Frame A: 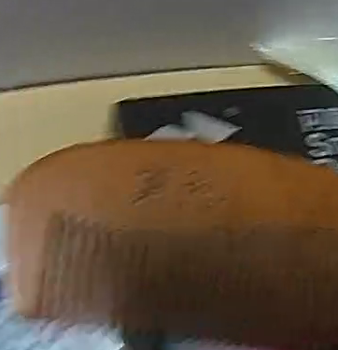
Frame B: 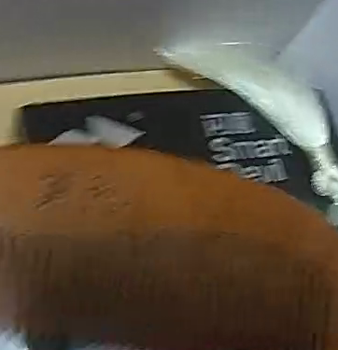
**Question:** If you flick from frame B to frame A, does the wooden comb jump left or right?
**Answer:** right

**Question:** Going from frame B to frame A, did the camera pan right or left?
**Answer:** left

